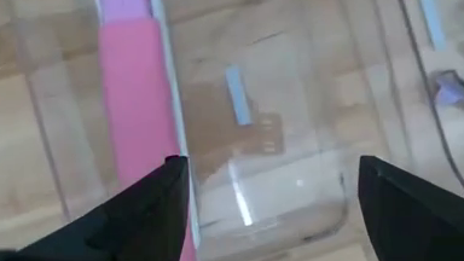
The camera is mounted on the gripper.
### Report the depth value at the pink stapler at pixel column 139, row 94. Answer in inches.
7.7 inches

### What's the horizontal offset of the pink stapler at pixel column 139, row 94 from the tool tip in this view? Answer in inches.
2.4 inches left

